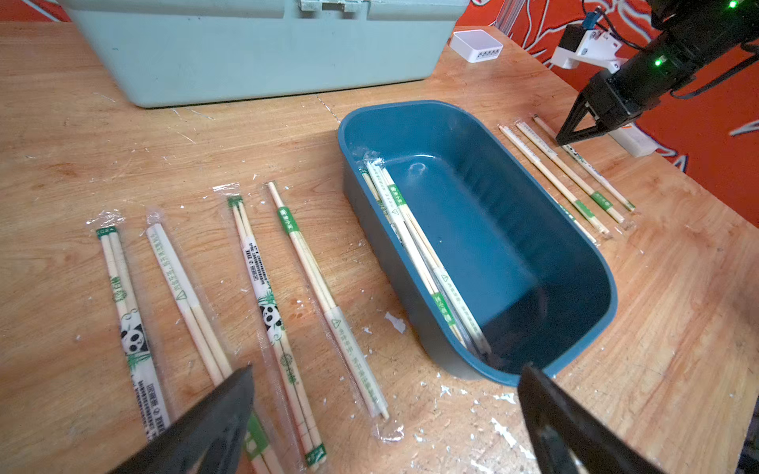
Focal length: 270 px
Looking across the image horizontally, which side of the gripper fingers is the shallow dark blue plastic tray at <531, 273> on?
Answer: right
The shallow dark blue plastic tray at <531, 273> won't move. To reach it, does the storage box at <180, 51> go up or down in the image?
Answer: down
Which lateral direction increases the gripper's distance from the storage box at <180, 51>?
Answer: right
